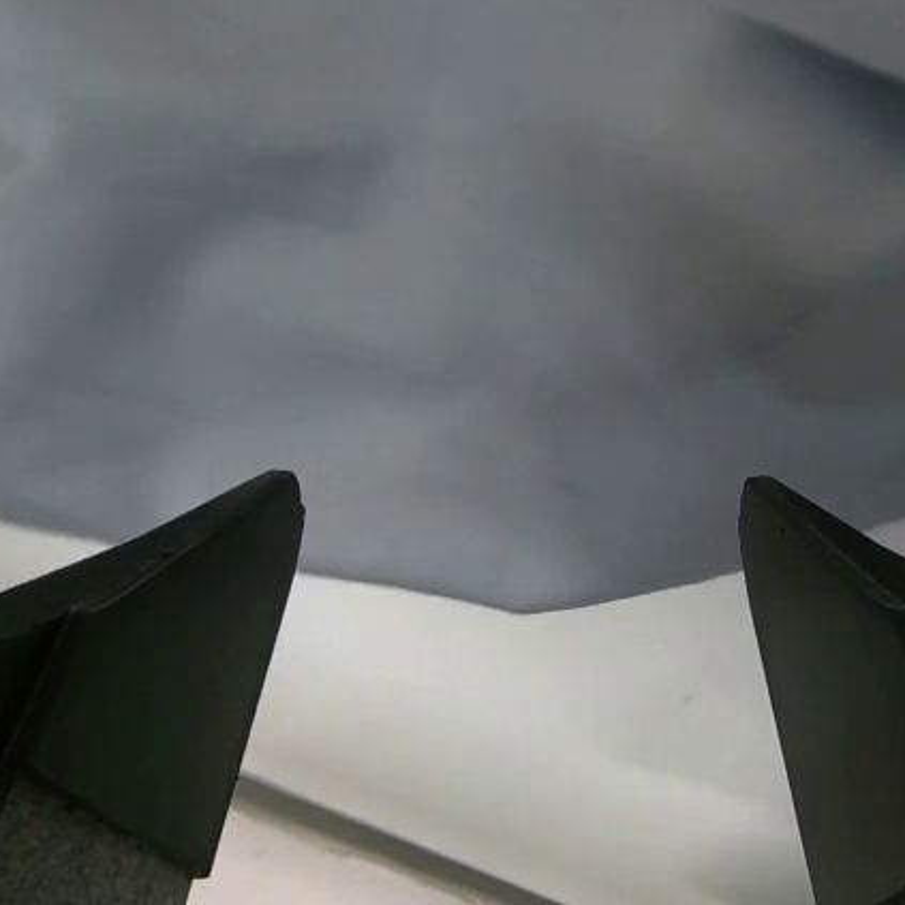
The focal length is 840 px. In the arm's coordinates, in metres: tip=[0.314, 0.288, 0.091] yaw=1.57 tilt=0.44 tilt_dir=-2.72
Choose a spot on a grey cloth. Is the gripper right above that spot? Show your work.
Grey cloth: pixel (527, 210)
Where the gripper would land: (582, 333)
Offset right in the image ≈ -0.014 m
Offset up in the image ≈ 0.032 m
Image right, in the arm's axes = (cos(yaw), sin(yaw)) = (cos(1.57), sin(1.57)) = (0.001, 1.000)
Image up, in the arm's axes = (-sin(yaw), cos(yaw)) = (-1.000, 0.001)
Move = offset right · image right + offset up · image up = -0.014 · (0.001, 1.000) + 0.032 · (-1.000, 0.001) = (-0.032, -0.014) m
Goal = tip + move = (0.314, 0.288) + (-0.032, -0.014) = (0.282, 0.274) m
Distance to move = √((-0.032)² + (-0.014)²) = 0.035 m
Lined up (within 0.02 m)? 0.035 ≥ 0.02, so no
